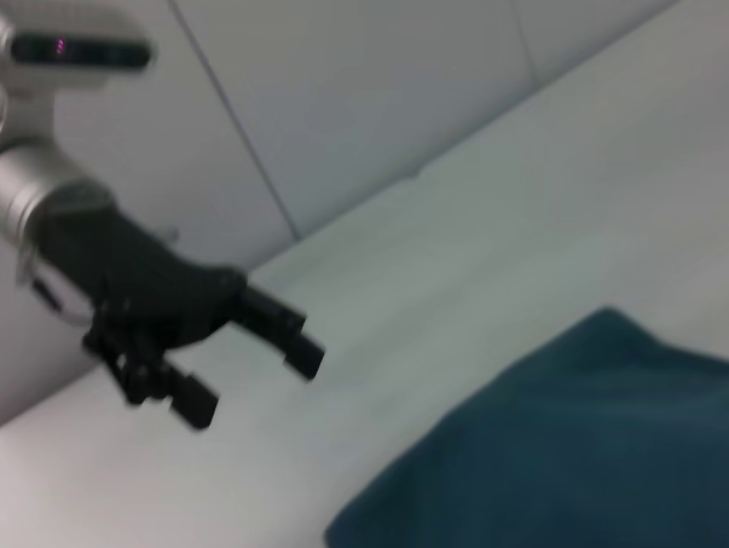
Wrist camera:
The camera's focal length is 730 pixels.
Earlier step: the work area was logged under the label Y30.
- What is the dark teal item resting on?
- It is lying on a white surface.
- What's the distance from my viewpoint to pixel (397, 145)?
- 91.8cm.
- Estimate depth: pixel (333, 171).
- 89.5cm.
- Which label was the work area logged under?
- Y30
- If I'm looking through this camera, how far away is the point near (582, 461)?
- 40.2cm.
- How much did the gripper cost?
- I can't tell the gripper's price from the photo.
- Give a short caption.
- Robot gripper near teal fabric on a white table
